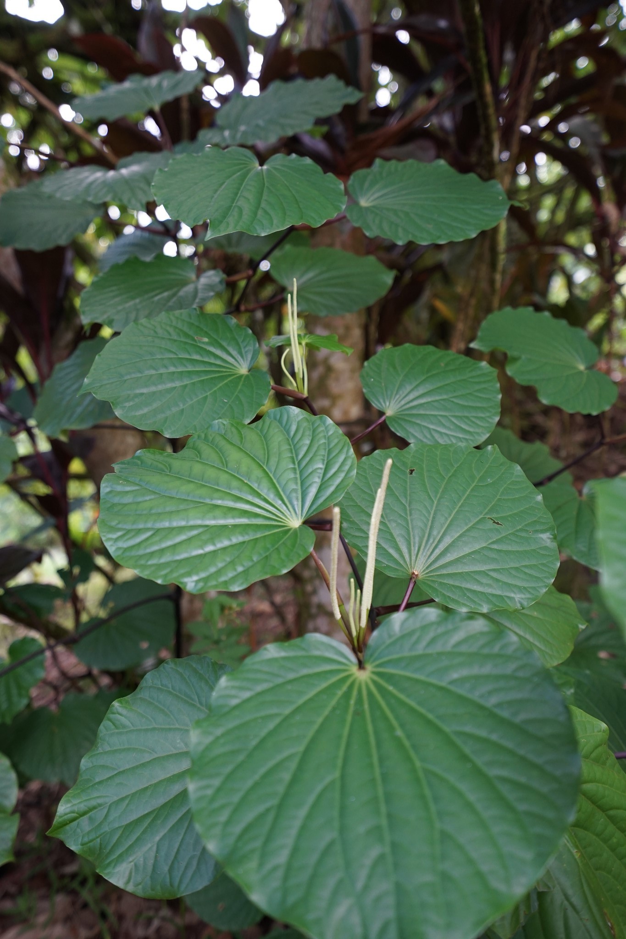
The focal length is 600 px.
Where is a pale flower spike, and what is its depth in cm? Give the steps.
Location: (373, 545)
Edges: (362, 630), (389, 459)
Size in pixels = sqrt((389 - 362)**2 + (630 - 459)**2) = 173 px
Actual size ~ 11.5 cm
Depth = focal length * actual size / size in pixels = 600 * 11.5 / 173 = 39.9 cm
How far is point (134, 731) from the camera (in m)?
0.499
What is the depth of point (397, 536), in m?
0.513
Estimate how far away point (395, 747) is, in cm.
34.3
